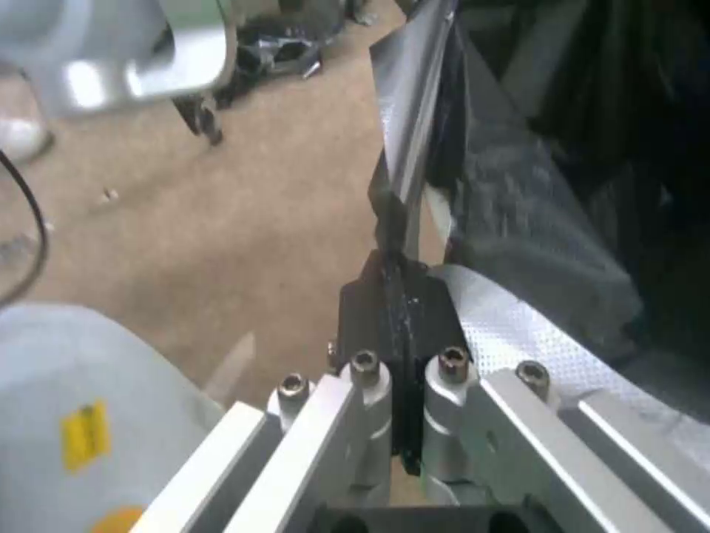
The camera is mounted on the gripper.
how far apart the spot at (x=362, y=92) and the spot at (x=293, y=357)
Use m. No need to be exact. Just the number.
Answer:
0.52
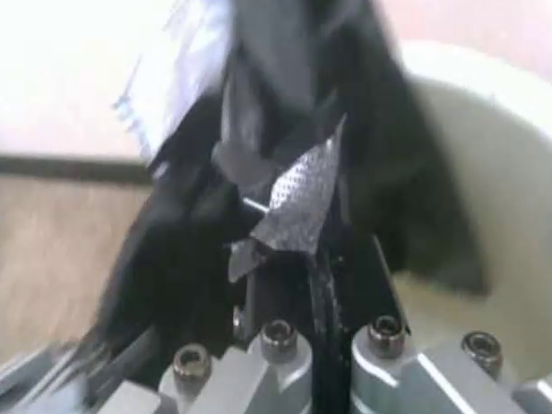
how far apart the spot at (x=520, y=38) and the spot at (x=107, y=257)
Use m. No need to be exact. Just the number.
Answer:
0.71
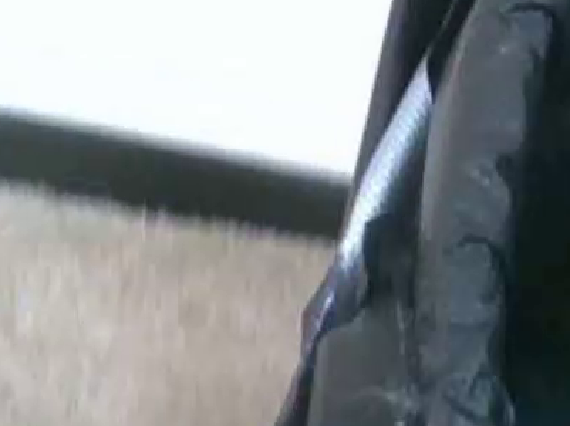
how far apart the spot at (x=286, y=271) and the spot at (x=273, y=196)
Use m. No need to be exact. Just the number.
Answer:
0.05
